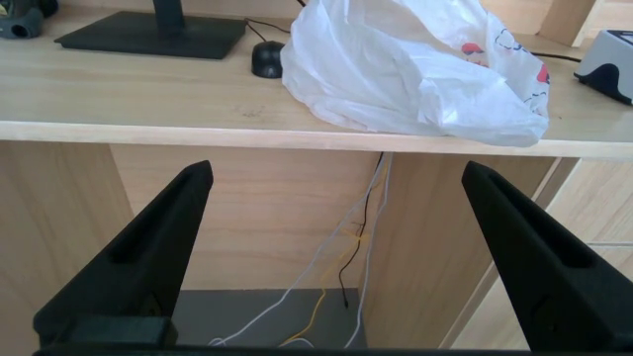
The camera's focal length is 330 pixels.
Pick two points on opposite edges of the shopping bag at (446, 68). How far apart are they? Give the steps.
Physical size ≈ 32.9 cm
Opposite edges: (254, 48), (550, 79)
Apparent size = √((550 − 254)² + (79 − 48)²) = 298 px
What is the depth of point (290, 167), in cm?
82.8
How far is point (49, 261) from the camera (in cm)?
61.4
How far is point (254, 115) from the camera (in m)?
0.320
